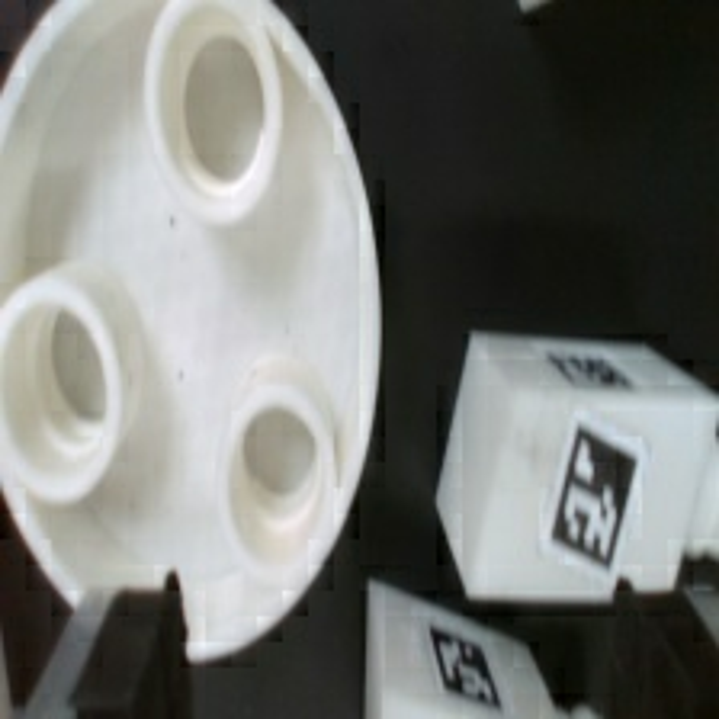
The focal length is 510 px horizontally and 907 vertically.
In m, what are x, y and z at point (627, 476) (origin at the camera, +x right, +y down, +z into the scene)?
(0.075, 0.020, 0.145)

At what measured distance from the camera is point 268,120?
0.133m

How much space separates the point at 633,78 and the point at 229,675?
17.8 centimetres

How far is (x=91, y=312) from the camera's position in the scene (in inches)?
5.07

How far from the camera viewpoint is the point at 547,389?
14.1 centimetres

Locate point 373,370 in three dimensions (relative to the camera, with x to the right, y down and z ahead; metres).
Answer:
(0.003, 0.003, 0.140)

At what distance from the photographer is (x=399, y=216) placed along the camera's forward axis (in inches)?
6.49

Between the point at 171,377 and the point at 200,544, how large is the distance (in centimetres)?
3.0

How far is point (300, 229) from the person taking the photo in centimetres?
15.3

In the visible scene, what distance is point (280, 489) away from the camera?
6.34 inches

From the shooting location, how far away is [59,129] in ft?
0.474

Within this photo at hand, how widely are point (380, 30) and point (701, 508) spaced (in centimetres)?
13.1

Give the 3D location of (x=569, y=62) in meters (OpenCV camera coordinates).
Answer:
(0.066, -0.053, 0.164)

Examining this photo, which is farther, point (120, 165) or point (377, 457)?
point (377, 457)

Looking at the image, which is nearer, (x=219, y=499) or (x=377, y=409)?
(x=219, y=499)

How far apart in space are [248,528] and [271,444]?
0.017m

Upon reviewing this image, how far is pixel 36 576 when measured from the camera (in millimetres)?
166

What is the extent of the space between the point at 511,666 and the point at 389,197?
100 millimetres

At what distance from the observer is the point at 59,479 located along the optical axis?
5.24 inches

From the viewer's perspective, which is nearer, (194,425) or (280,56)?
(280,56)

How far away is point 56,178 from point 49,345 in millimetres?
27
